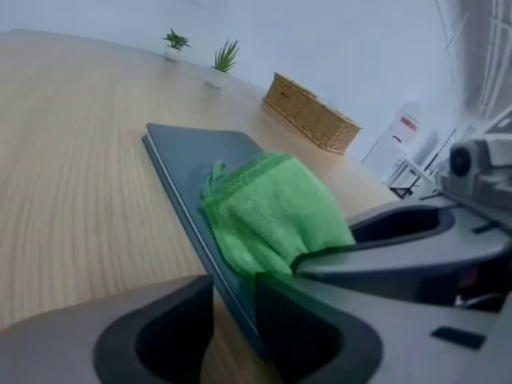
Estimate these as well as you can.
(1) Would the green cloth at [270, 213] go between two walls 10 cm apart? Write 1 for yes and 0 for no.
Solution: 1
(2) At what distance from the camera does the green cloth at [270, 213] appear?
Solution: roughly 4.1 in
